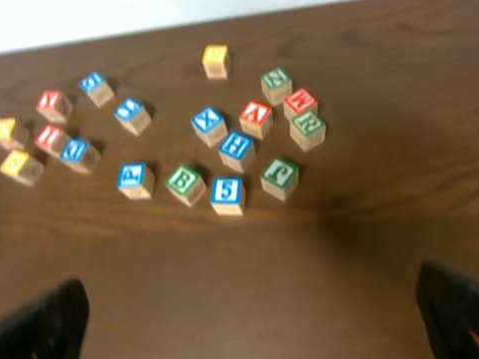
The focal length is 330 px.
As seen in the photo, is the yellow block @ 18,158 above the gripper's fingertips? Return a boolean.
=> True.
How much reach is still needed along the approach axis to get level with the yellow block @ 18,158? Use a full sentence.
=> In the gripper's forward direction, the gap from the tips to the yellow block @ 18,158 measures 0.307 m.
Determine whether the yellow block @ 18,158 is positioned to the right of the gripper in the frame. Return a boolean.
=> False
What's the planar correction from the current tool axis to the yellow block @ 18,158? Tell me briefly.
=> You'd move 0.286 m left and 0.075 m down.
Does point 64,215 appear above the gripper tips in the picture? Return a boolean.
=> True.
